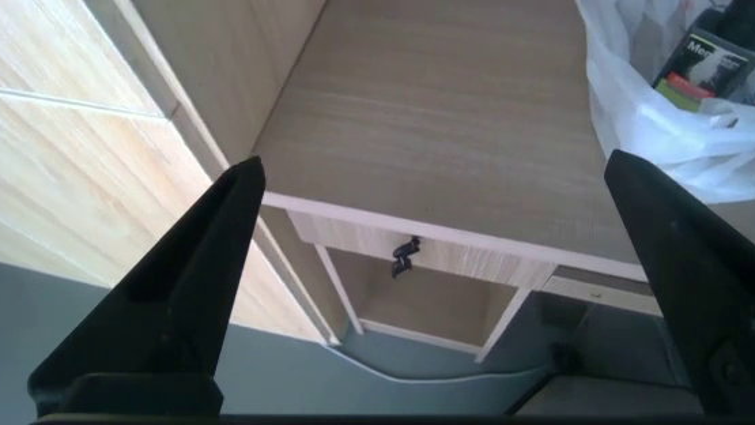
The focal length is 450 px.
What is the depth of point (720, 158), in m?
0.340
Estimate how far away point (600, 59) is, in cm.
37.9
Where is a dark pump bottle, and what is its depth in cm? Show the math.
Pixel: (725, 44)
Edges: (691, 24), (754, 67)
Apparent size = √((754 − 691)² + (67 − 24)²) = 76 px
True size ≈ 5.6 cm
Depth = focal length × true size ÷ apparent size = 450 × 5.6 ÷ 76 = 33.2 cm
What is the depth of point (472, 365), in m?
0.908
